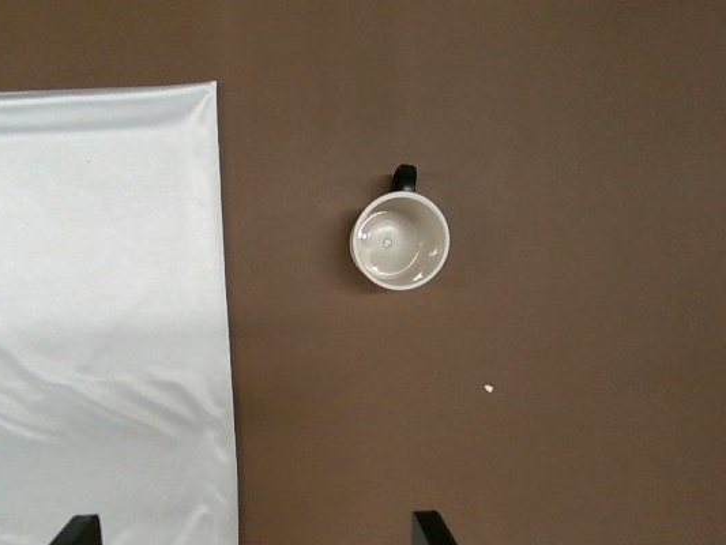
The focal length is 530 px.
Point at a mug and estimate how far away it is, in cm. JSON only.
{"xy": [399, 241], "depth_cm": 59.1}
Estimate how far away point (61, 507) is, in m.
0.636
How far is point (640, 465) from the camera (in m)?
0.626
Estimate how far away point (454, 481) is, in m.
0.631
